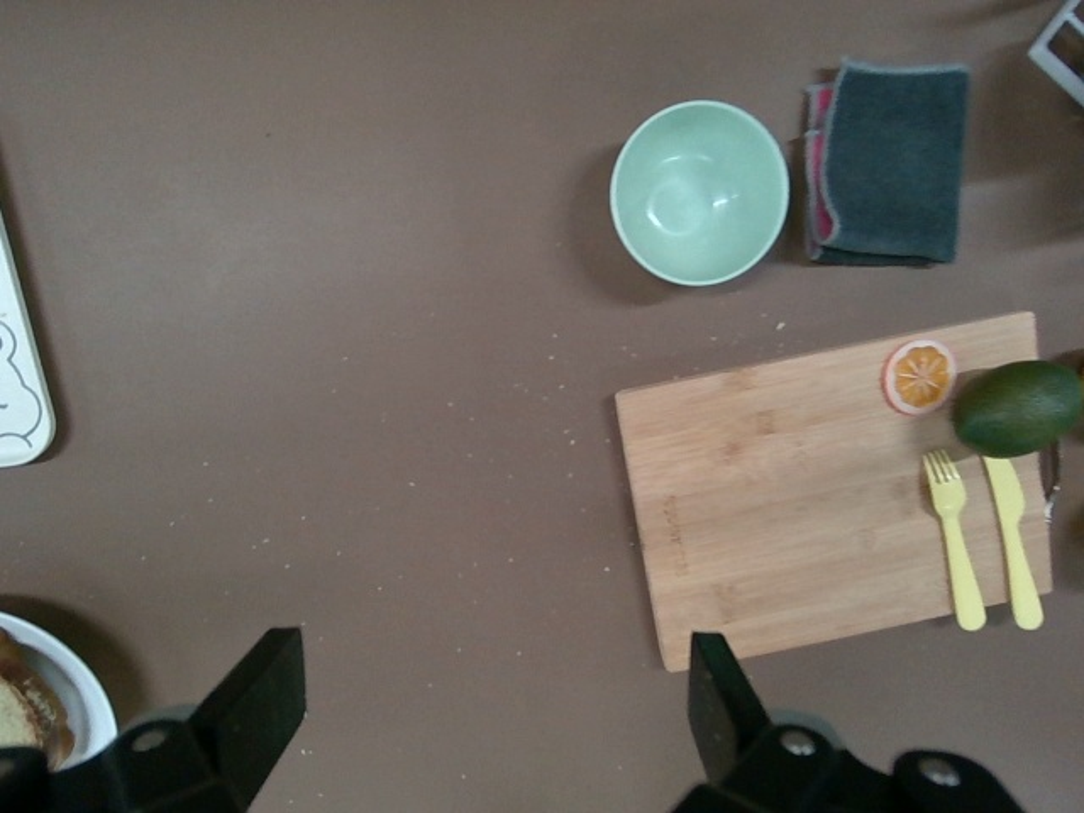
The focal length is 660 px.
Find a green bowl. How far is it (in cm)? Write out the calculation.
Pixel: (702, 185)
Endpoints: (699, 100), (699, 285)
Apparent span = 285 - 100 = 185 px
Actual span: about 12.1 cm
Depth = focal length * actual span / apparent span = 660 * 12.1 / 185 = 43.2 cm
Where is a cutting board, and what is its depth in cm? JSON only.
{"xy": [788, 525], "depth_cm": 52.1}
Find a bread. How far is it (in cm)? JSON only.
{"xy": [31, 710], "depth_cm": 49.4}
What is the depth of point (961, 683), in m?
0.56
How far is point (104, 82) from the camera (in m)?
0.47
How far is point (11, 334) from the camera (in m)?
0.49
